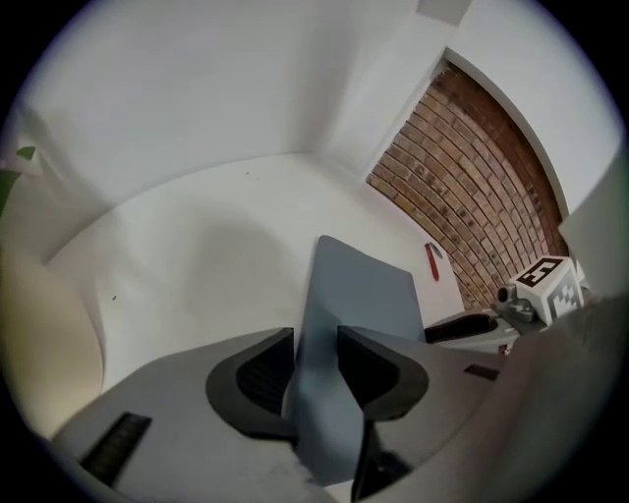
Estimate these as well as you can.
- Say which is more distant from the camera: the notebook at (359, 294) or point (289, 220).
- Point (289, 220)
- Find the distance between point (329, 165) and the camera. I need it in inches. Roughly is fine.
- Approximately 16 in
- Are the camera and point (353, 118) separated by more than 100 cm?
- No
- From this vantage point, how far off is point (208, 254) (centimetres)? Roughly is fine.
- Approximately 11 cm
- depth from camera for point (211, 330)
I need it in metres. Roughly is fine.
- Approximately 0.08 m
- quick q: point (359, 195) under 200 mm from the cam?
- No
